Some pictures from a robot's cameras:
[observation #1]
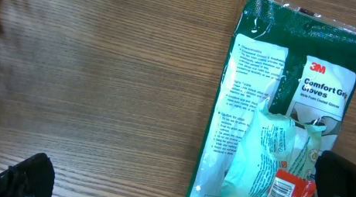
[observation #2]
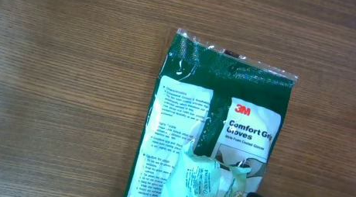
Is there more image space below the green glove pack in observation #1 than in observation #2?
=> yes
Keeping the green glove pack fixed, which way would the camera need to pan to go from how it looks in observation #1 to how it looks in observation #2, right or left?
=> right
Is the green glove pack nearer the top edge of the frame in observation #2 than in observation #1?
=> no
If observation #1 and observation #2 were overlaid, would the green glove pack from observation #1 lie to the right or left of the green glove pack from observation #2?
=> right
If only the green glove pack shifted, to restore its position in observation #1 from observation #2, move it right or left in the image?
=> right
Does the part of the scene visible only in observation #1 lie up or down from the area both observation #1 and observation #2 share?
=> down
